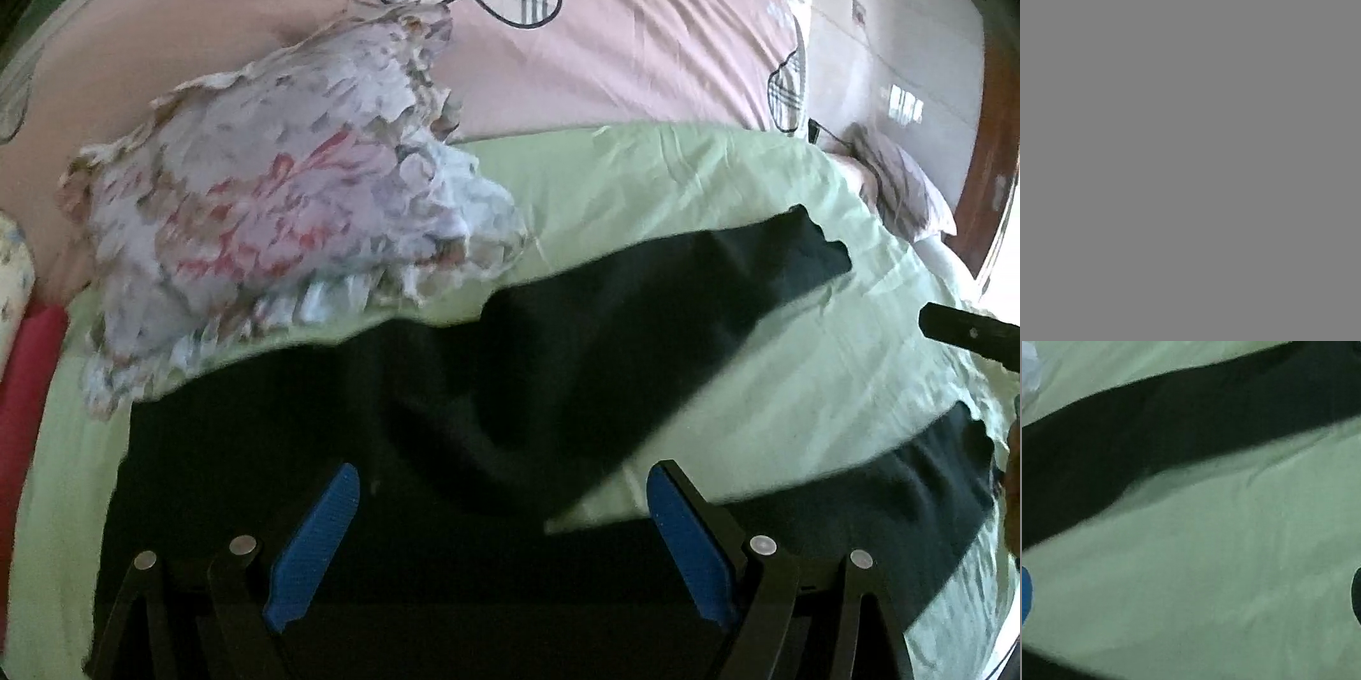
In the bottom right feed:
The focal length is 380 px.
- point [1183, 493]-point [1055, 363] closer to camera: point [1183, 493]
- point [1143, 386] or point [1346, 445] farther away: point [1143, 386]
- camera range to point [1213, 667] (cm): 18.3
- point [1058, 489] camera depth (cm): 27.0
- sensor-to-point [1214, 486] distance (cm): 24.0
